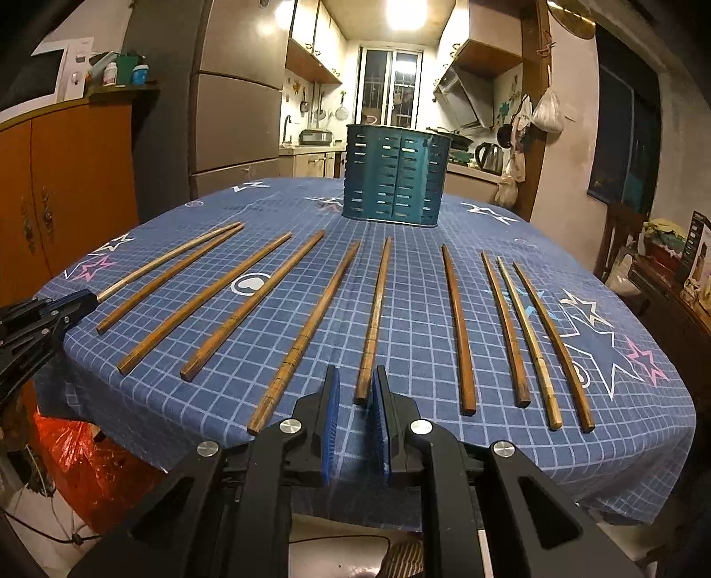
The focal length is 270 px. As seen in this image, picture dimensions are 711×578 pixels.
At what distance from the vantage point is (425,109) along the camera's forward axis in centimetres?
267.4

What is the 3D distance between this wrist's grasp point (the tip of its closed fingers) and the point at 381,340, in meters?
0.041

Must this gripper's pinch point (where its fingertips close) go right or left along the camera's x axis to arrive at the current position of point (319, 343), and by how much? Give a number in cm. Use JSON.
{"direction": "left", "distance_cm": 2.1}

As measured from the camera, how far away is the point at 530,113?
929 mm

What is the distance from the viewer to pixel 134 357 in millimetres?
122

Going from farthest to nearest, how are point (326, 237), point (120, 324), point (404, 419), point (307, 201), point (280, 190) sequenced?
point (280, 190), point (307, 201), point (326, 237), point (120, 324), point (404, 419)

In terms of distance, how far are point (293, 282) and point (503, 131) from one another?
152.9 centimetres

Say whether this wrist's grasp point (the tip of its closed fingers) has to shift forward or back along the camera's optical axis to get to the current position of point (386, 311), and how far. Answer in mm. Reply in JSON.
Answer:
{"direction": "forward", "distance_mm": 62}

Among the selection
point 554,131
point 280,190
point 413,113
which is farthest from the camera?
point 413,113

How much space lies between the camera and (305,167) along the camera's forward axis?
5.617 feet

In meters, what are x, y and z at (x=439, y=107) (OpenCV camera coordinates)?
(1.022, -2.333, 2.544)

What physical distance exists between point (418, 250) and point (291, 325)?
18.6 centimetres

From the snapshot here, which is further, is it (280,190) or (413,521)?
(280,190)

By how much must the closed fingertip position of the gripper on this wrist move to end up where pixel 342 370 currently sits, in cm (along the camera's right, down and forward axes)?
(-0.7, -0.1, 1.3)

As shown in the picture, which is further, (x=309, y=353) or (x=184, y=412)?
(x=309, y=353)

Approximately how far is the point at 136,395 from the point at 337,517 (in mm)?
124

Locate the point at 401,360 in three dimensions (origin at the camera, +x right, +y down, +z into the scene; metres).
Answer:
(0.027, 0.032, 0.150)

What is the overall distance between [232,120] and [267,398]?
101.6 centimetres

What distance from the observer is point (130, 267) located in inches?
8.90

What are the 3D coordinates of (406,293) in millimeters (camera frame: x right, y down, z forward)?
(42, -8, 215)

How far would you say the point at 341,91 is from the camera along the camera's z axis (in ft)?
8.650

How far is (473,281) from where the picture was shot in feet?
0.800

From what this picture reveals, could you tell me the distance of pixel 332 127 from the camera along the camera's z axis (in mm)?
2895

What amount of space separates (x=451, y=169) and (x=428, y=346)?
1.551 meters

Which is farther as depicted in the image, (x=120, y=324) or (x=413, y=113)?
(x=413, y=113)

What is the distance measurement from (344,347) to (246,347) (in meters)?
0.057

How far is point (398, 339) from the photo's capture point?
166 mm
